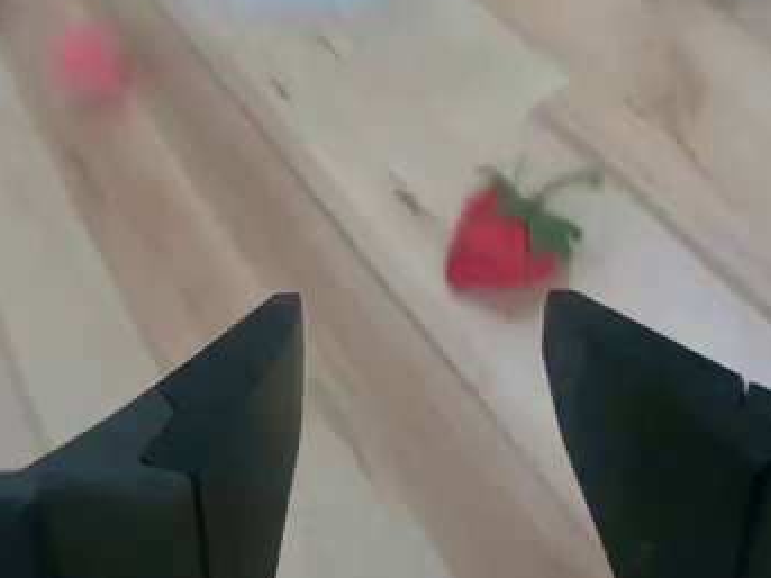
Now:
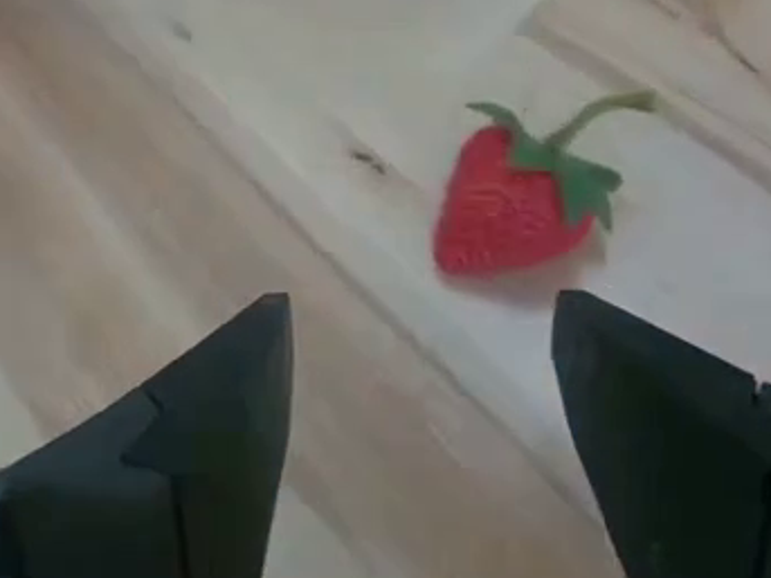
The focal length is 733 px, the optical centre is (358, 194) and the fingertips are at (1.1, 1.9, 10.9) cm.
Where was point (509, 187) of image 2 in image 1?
[497, 230]
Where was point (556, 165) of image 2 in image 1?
[531, 217]
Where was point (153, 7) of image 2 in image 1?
[264, 72]
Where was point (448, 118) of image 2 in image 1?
[466, 175]
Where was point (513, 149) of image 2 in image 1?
[501, 203]
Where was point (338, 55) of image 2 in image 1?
[395, 121]
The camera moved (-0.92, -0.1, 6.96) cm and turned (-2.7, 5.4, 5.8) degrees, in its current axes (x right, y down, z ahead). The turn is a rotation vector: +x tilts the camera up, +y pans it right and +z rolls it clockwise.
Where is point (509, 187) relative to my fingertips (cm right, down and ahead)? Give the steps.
Same point in image 1: (497, 230)
Lens distortion: small
Without the rotation = (497, 230) rotated by (2.7, -5.4, -5.8) degrees = (428, 185)
Shift in x = 428 - 509 = -81 px
Pixels from centre = 428 - 358 = 70 px
Depth = (focal length * move right - pixels from centre * move ahead) / shift = (733 * (-0.92) - 70 * 6.96) / (-81) = (-674.36 - 487.2) / (-81) = -1161.56 / (-81) = 14.3 cm
Right of the camera = (x - centre x) * depth / focal length = (509 - 358) * 14.3 / 733 = 2.9 cm
Down from the camera = (y - centre y) * depth / focal length = (187 - 194) * 14.3 / 733 = -0.1 cm
Offset = (right, down, depth) - fingertips = (2.9, -0.1, 14.3) - (1.1, 1.9, 10.9) = (1.8, -2.0, 3.4) cm
If I closed now, would that point be between the fingertips? no
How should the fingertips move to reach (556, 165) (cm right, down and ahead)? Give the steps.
Same point in image 1: (531, 217)
Lens distortion: small
Without the rotation = (531, 217) rotated by (2.7, -5.4, -5.8) degrees = (459, 169)
Shift in x = 459 - 556 = -97 px
Pixels from centre = 459 - 358 = 101 px
Depth = (focal length * move right - pixels from centre * move ahead) / shift = (733 * (-0.92) - 101 * 6.96) / (-97) = (-674.36 - 702.96) / (-97) = -1377.32 / (-97) = 14.2 cm
Right of the camera = (x - centre x) * depth / focal length = (556 - 358) * 14.2 / 733 = 3.8 cm
Down from the camera = (y - centre y) * depth / focal length = (165 - 194) * 14.2 / 733 = -0.6 cm
Offset = (right, down, depth) - fingertips = (3.8, -0.6, 14.2) - (1.1, 1.9, 10.9) = (2.7, -2.5, 3.3) cm
If I closed now, would that point be between the fingertips? no
